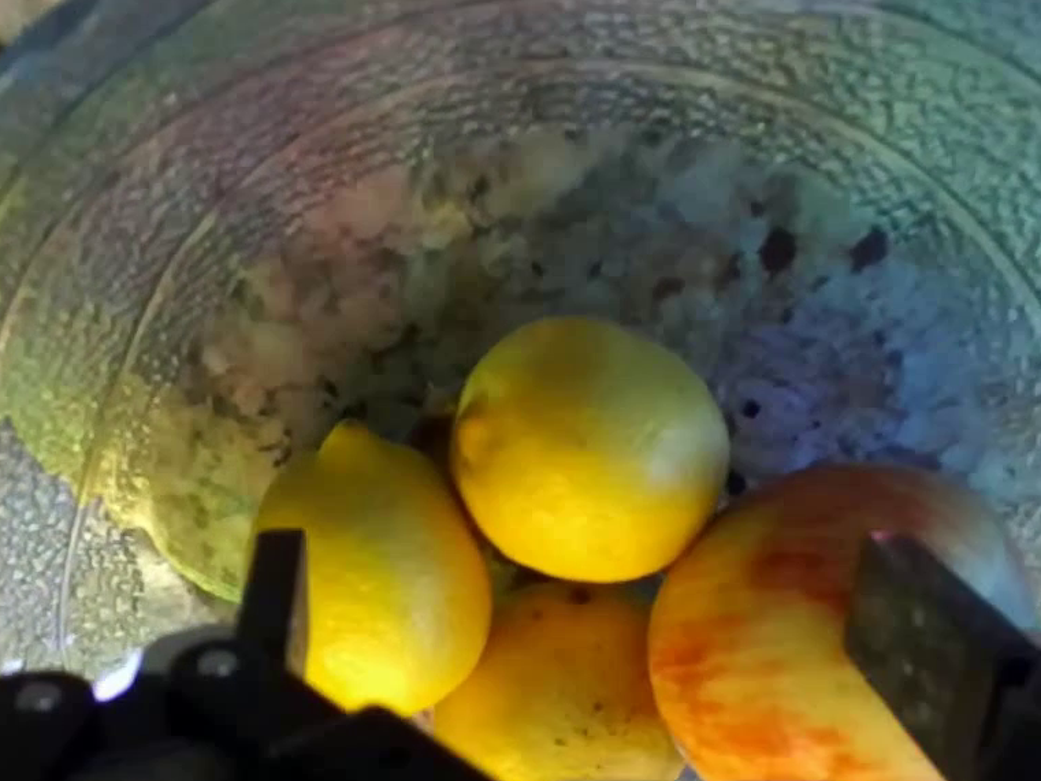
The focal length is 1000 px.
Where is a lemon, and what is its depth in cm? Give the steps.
Position in the image: (587, 438)
Opposite edges: (461, 396), (713, 509)
Apparent span = sqrt((713 - 461)**2 + (509 - 396)**2) = 276 px
Real span ~ 5.8 cm
Depth = focal length * real span / apparent span = 1000 * 5.8 / 276 = 21.0 cm
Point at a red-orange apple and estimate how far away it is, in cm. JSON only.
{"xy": [776, 714], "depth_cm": 18.8}
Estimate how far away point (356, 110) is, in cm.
18.0
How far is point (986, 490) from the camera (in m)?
0.250
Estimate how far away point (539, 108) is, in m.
0.221
